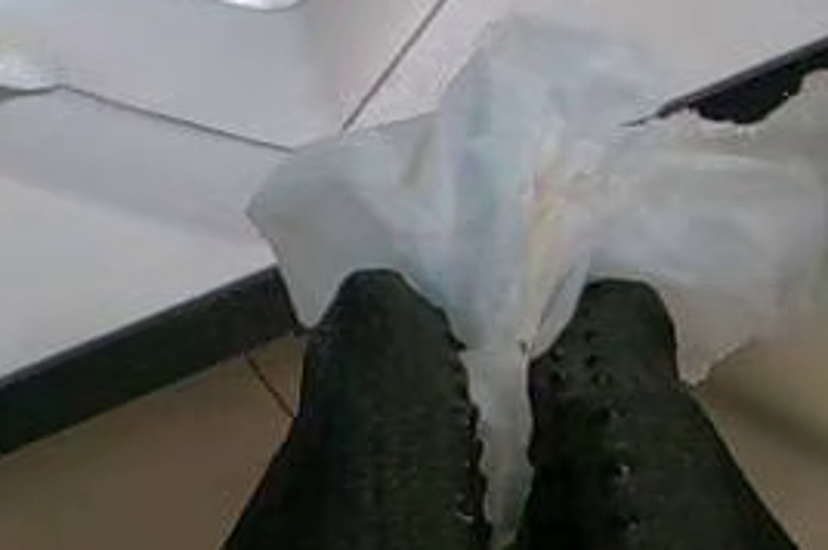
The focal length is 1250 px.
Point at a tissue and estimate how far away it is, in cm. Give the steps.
Pixel: (594, 199)
Edge pixels: (474, 55), (715, 365)
Apparent span = √((715 - 474)² + (365 - 55)²) = 393 px
Actual span ≈ 3.0 cm
Distance = focal length · actual span / apparent span = 1250 · 3.0 / 393 = 9.5 cm
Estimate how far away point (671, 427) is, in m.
0.07
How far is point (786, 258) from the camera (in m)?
0.10
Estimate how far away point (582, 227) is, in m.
0.09
